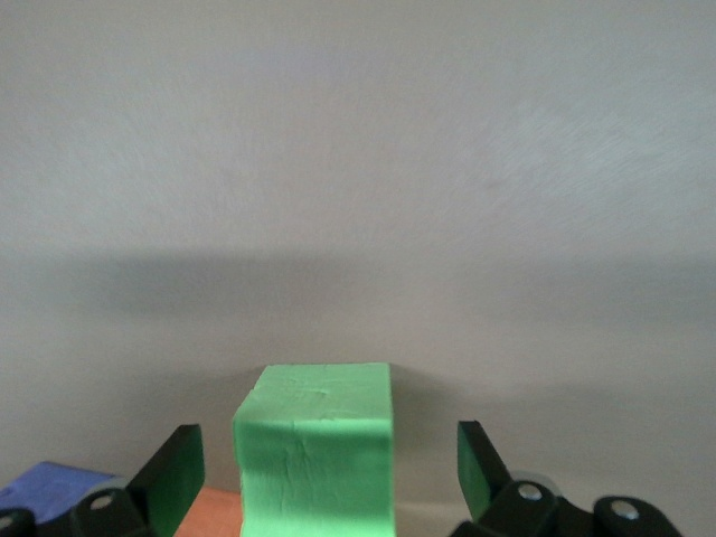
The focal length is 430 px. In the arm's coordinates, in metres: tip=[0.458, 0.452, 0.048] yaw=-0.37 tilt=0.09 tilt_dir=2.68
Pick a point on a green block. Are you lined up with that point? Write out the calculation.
Green block: at (311, 424)
Where the gripper would land: (332, 427)
Error right in the image: about -0.005 m
Error up in the image: about 0.009 m
Image right, in the arm's axes = (cos(yaw), sin(yaw)) = (cos(-0.37), sin(-0.37)) = (0.932, -0.362)
Image up, in the arm's axes = (-sin(yaw), cos(yaw)) = (0.362, 0.932)
Move = error right * image right + error up * image up = -0.005 * (0.932, -0.362) + 0.009 * (0.362, 0.932) = (-0.001, 0.010) m
Goal = tip + move = (0.458, 0.452) + (-0.001, 0.010) = (0.457, 0.462) m
Length of the move = sqrt((-0.001)^2 + 0.010^2) = 0.010 m
Lined up (within 0.02 m)? 0.010 < 0.02, so yes
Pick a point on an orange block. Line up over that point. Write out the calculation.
Orange block: at (215, 515)
Where the gripper would land: (332, 427)
Error right in the image: about -0.064 m
Error up in the image: about -0.062 m
Image right, in the arm's axes = (cos(yaw), sin(yaw)) = (cos(-0.37), sin(-0.37)) = (0.932, -0.362)
Image up, in the arm's axes = (-sin(yaw), cos(yaw)) = (0.362, 0.932)
Move = error right * image right + error up * image up = -0.064 * (0.932, -0.362) + (-0.062) * (0.362, 0.932) = (-0.082, -0.035) m
Goal = tip + move = (0.458, 0.452) + (-0.082, -0.035) = (0.376, 0.417) m
Length of the move = sqrt((-0.082)^2 + (-0.035)^2) = 0.089 m
Lined up before the move (within 0.02 m)? 0.089 >= 0.02, so no
